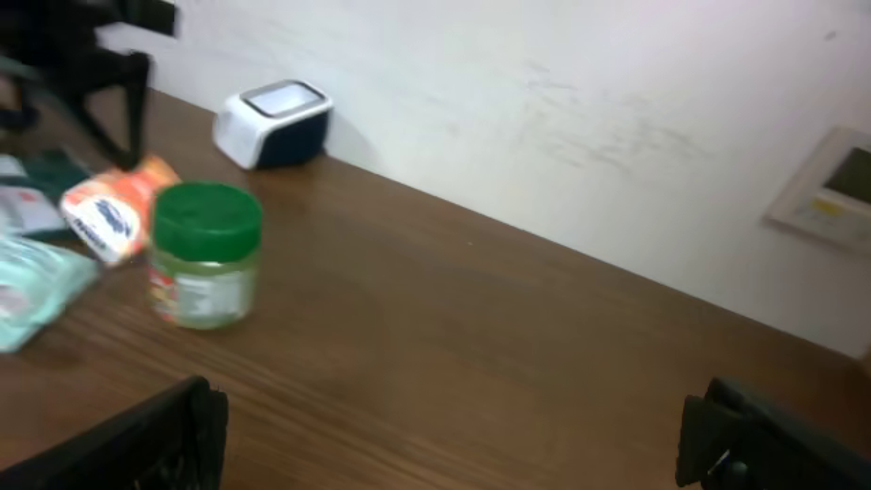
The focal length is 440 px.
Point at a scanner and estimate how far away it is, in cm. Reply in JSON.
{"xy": [275, 124], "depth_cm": 50.8}
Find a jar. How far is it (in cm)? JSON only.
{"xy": [206, 252], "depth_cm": 26.9}
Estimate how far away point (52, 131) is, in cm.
45.8
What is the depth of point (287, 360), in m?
0.308
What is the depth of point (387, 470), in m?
0.261
